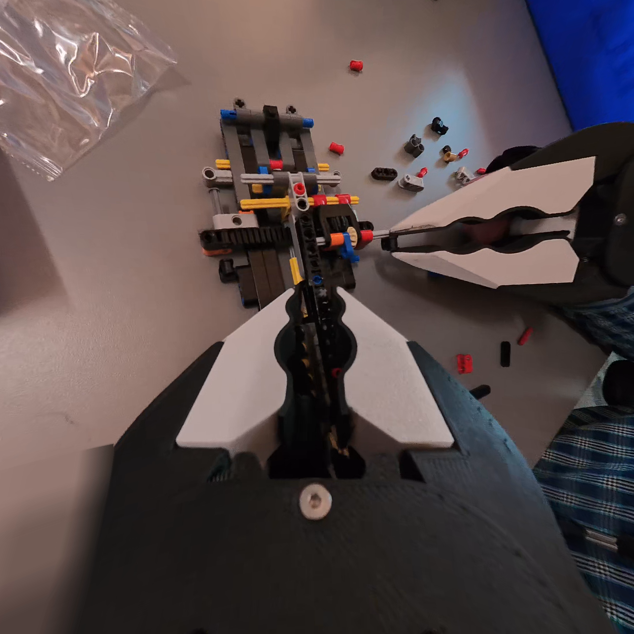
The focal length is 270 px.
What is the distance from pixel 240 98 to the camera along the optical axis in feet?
0.508

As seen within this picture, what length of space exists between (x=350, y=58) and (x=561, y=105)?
1.204 ft

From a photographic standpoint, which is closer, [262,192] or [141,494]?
[141,494]

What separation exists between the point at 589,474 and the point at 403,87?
1.192 feet

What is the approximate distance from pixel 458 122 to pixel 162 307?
0.319 meters

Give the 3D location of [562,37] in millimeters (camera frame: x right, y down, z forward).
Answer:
(329, -375, 356)

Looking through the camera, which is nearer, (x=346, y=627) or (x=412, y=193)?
(x=346, y=627)

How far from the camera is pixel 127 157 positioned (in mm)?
139

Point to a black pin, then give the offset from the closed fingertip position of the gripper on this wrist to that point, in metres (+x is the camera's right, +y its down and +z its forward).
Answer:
(505, 353), offset (0.168, 0.048, 0.087)

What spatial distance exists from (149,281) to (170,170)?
0.064 meters

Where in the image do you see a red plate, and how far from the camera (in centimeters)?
(464,363), 21.1 centimeters

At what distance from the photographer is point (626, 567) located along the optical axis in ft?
0.554

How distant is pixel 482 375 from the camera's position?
0.746 ft

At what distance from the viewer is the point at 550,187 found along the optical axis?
138 mm

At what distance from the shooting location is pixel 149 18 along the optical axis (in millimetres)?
154

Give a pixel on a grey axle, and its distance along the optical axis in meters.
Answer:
[375,234], 0.164 meters

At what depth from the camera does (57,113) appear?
12.8cm

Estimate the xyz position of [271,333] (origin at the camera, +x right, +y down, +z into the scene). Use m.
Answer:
(-0.017, 0.006, 0.098)

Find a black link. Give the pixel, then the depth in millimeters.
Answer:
(384, 173), 208 millimeters

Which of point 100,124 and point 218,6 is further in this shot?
point 218,6

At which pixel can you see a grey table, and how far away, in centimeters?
(103,343), 12.4 centimeters

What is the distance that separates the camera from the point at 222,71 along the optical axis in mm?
169

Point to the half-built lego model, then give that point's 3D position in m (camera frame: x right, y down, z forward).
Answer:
(274, 192), at (-0.024, -0.070, 0.150)
